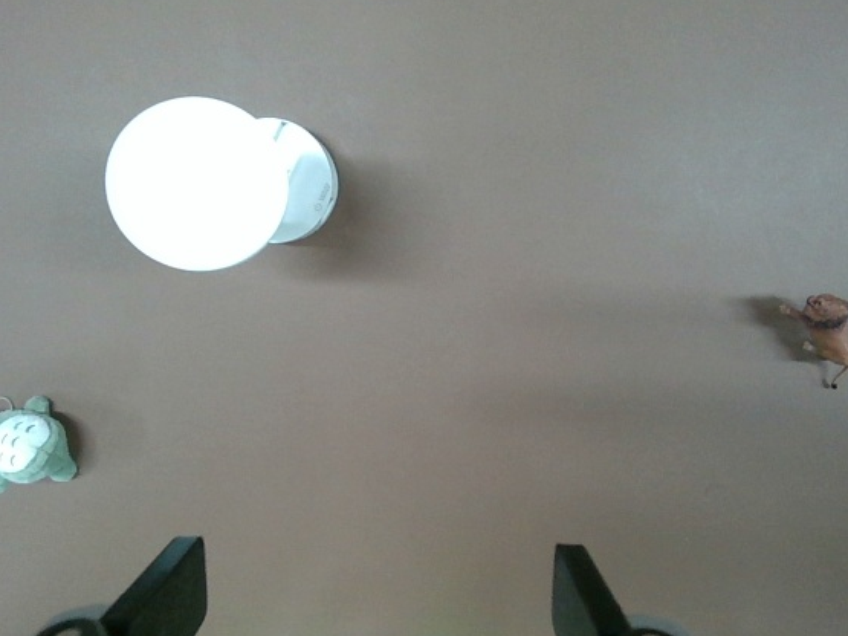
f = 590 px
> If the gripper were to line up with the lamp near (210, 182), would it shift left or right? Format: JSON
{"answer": "left"}
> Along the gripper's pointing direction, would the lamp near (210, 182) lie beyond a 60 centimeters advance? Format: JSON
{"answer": false}
